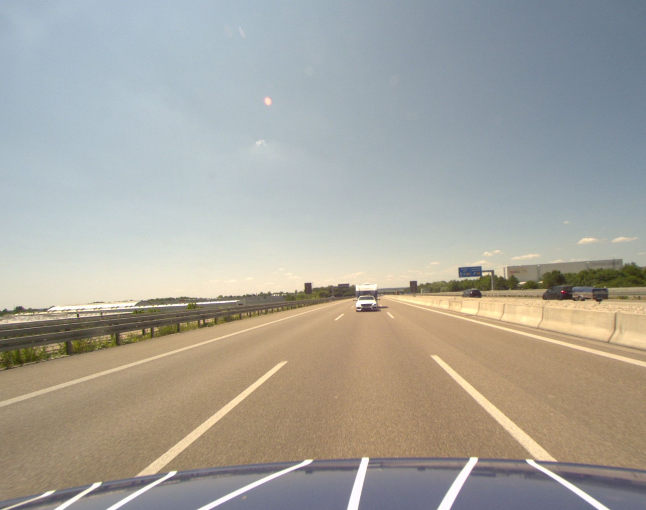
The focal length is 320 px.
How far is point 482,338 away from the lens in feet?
32.4

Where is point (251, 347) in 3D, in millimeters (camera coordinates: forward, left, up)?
(10681, 2285, -3078)

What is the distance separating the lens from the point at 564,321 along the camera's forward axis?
9.34 m

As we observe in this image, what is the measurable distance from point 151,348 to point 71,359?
2095mm

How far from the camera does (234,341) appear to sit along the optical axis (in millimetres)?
12545

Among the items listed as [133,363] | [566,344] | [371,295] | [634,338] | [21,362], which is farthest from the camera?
[371,295]

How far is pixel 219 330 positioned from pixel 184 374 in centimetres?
1012

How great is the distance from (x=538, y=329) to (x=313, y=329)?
9.60m

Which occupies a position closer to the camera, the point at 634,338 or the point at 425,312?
the point at 634,338

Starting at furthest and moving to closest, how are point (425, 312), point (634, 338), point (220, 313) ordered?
point (220, 313) → point (425, 312) → point (634, 338)

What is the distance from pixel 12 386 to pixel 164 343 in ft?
18.9

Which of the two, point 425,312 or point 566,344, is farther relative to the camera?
point 425,312

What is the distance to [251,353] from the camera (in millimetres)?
9585

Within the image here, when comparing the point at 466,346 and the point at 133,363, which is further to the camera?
the point at 133,363

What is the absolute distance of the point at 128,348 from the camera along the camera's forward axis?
39.5 ft

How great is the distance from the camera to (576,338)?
8.52 meters

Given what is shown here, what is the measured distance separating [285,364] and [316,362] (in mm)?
748

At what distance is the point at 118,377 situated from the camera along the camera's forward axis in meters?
7.61

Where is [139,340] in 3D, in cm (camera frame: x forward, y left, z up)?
(1571, 830, -403)

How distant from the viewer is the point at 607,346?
724 centimetres

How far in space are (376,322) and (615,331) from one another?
11.1m

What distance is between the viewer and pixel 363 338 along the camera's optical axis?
11387 mm

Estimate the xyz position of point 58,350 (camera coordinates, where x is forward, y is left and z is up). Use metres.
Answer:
(11.56, 8.58, -3.22)
